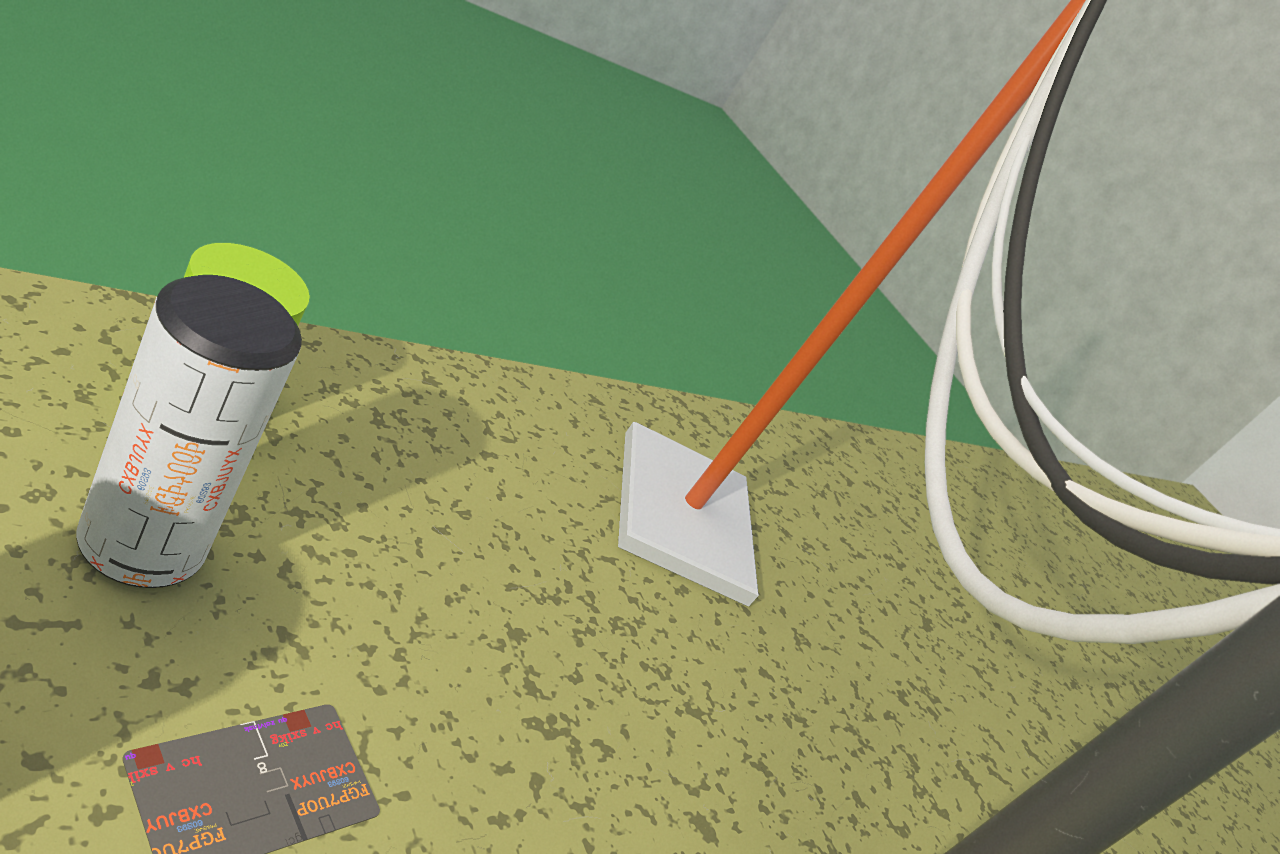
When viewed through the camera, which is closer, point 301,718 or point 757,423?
point 301,718

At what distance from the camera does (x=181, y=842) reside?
36.3cm

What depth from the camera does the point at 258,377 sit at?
37.4 centimetres

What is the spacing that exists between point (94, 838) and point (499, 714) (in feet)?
0.587

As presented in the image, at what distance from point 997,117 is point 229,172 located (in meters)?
1.723

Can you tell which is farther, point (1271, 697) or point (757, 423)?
point (757, 423)

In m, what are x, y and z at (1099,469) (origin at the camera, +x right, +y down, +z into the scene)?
(0.154, 0.014, 0.342)

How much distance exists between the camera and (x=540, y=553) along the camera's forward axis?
1.912 ft

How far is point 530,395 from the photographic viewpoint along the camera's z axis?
2.293 feet

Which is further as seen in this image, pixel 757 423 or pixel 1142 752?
pixel 757 423

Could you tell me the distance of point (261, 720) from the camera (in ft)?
1.360

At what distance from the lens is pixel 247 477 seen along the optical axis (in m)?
0.509

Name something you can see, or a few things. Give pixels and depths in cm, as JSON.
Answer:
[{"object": "card", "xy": [250, 785], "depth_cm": 39.2}]

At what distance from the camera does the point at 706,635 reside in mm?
607

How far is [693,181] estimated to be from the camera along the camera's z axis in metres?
3.360

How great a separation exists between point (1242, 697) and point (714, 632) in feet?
1.249

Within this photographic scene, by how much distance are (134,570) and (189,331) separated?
0.120 meters

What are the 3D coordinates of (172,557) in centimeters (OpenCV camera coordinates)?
(-19.4, 5.4, 42.2)
